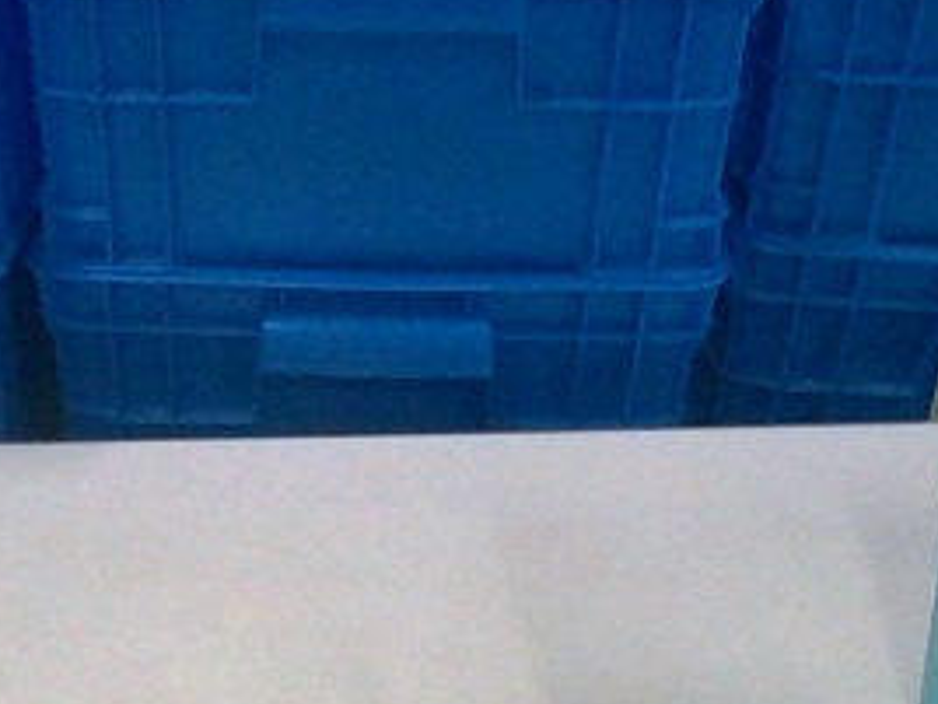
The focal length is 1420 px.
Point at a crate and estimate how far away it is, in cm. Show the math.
Pixel: (421, 78)
Opposite edges: (30, 11), (744, 27)
Apparent span = √((744 − 30)² + (27 − 11)²) = 714 px
True span ≈ 29.0 cm
Depth = focal length × true span ÷ apparent span = 1420 × 29.0 ÷ 714 = 57.7 cm
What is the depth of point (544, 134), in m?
0.596
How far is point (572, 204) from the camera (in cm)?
61.3
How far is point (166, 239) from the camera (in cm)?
62.1
